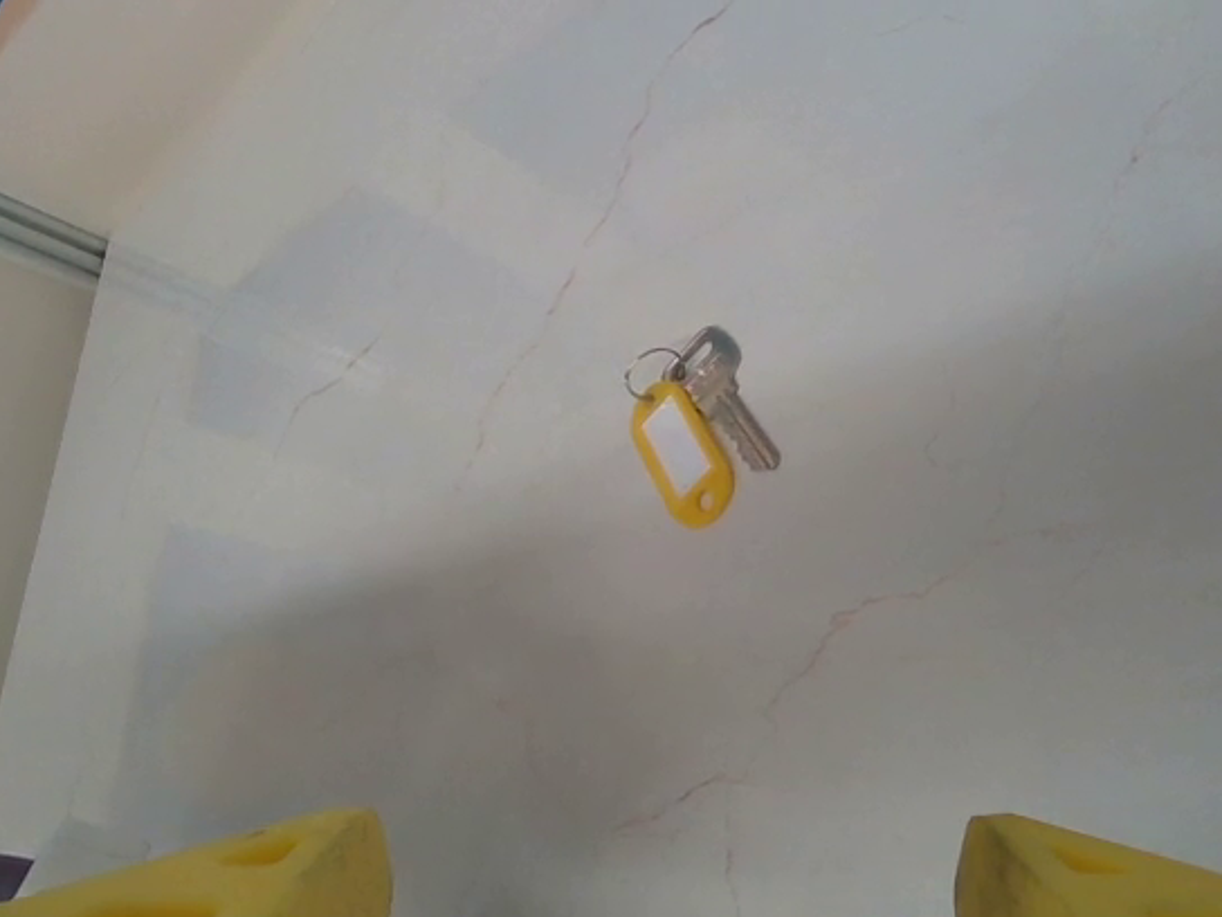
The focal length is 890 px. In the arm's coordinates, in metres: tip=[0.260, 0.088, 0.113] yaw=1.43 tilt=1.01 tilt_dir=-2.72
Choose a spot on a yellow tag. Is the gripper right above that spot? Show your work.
Yellow tag: at (692, 475)
Where the gripper would land: (1016, 850)
Offset right in the picture ≈ -0.076 m
Offset up in the picture ≈ 0.096 m
Picture right, in the arm's axes = (cos(yaw), sin(yaw)) = (cos(1.43), sin(1.43)) = (0.140, 0.990)
Picture up, in the arm's axes = (-sin(yaw), cos(yaw)) = (-0.990, 0.140)
Move = offset right · picture right + offset up · picture up = -0.076 · (0.140, 0.990) + 0.096 · (-0.990, 0.140) = (-0.106, -0.062) m
New position = tip + move = (0.260, 0.088) + (-0.106, -0.062) = (0.154, 0.026) m
Distance to move = √((-0.106)² + (-0.062)²) = 0.123 m
Lined up (within 0.02 m)? 0.123 ≥ 0.02, so no
